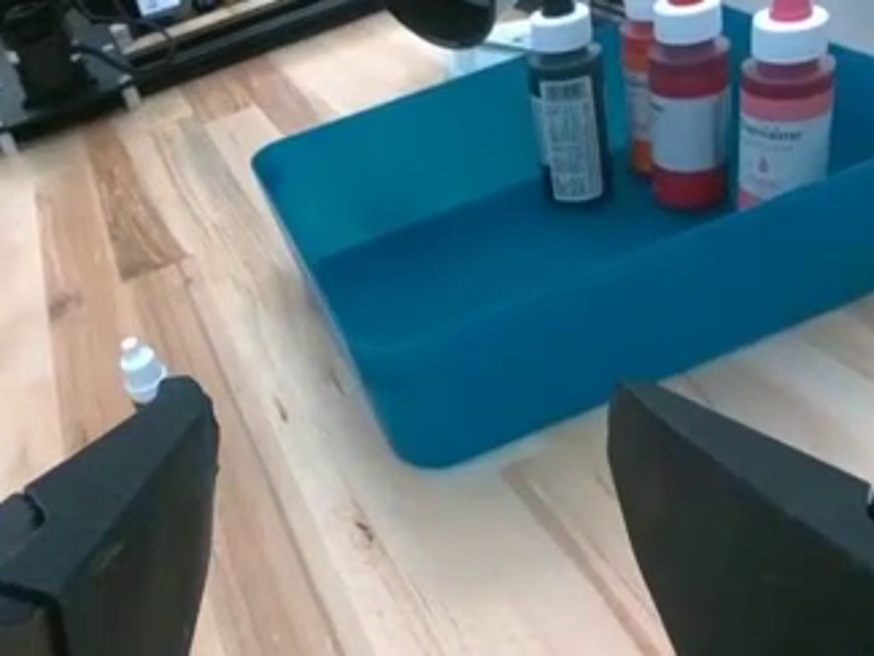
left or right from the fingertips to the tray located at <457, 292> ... right
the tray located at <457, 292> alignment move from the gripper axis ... right by 2 in; down by 4 in
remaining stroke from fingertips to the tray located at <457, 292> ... 11 in
